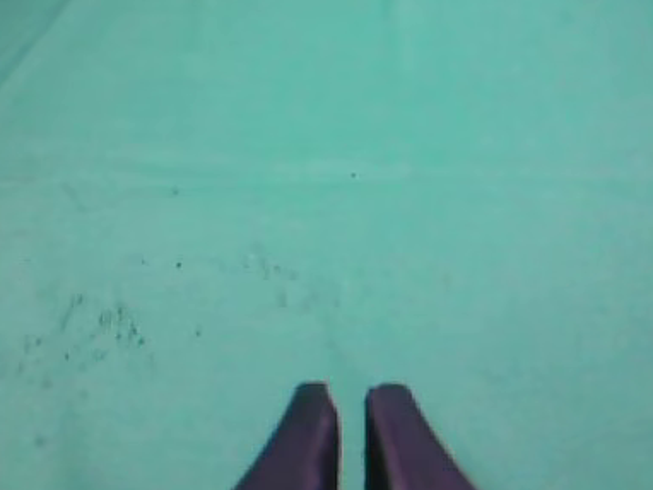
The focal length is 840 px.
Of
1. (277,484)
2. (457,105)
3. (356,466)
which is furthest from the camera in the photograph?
(457,105)

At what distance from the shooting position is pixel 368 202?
1.199 ft

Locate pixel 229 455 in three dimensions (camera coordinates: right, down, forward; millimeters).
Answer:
(-31, 67, 274)

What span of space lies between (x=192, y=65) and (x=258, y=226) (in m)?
0.163

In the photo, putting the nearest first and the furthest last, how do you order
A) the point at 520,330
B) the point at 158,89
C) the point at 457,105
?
the point at 520,330 → the point at 457,105 → the point at 158,89

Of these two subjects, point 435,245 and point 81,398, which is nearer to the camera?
point 81,398

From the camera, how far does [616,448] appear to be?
0.258 metres

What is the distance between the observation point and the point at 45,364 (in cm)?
31.7

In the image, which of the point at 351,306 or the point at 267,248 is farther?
the point at 267,248

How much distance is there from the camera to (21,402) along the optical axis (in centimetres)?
30.4

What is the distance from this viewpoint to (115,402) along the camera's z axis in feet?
0.976

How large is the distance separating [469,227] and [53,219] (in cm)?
18.7

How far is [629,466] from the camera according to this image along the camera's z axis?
0.829 ft

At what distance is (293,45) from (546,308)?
252 millimetres

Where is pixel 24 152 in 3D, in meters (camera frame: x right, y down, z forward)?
(-0.154, -0.048, 0.434)

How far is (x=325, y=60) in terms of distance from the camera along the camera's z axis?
469mm

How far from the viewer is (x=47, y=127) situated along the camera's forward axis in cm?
45.1

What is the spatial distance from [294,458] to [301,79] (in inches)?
15.01

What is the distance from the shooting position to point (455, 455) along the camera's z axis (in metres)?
0.263

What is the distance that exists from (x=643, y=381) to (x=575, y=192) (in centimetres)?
10.3

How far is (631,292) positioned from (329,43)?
25.1cm

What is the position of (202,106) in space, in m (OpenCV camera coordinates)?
(-0.066, -0.074, 0.447)

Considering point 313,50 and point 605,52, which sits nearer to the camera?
point 605,52
